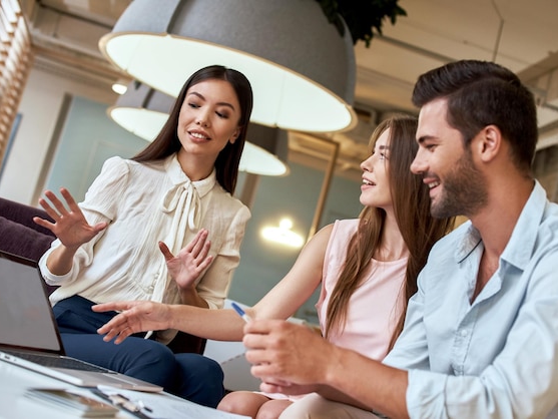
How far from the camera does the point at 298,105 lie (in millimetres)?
2835

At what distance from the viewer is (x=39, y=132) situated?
8.37 metres

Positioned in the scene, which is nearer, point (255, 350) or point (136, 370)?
point (255, 350)

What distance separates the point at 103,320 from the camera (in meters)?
1.97

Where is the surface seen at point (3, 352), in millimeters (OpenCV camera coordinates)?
(-432, 224, 1150)

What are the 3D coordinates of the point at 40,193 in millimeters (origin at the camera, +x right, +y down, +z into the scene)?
(-2672, -174, 8215)

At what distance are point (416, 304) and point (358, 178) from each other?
721cm

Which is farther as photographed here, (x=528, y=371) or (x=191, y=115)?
(x=191, y=115)

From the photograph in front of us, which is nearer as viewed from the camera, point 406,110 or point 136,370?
point 136,370

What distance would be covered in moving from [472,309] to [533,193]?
238mm

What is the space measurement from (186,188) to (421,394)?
1.21m

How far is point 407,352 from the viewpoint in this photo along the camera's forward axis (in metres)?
1.49

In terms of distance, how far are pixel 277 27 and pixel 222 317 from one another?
963mm

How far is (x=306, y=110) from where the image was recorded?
2.85 meters

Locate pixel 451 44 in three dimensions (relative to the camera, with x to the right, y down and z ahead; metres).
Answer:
(1.47, -1.41, 6.22)

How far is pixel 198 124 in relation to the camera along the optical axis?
7.06ft

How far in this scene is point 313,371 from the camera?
1.11 m

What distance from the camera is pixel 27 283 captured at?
1377mm

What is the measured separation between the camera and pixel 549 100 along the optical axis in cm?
613

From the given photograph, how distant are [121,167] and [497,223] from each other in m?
1.15

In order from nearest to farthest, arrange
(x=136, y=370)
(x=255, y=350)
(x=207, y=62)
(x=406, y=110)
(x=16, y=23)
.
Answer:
(x=255, y=350), (x=136, y=370), (x=207, y=62), (x=16, y=23), (x=406, y=110)

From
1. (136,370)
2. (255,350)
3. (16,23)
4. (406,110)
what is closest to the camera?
(255,350)

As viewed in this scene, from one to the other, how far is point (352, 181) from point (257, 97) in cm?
594
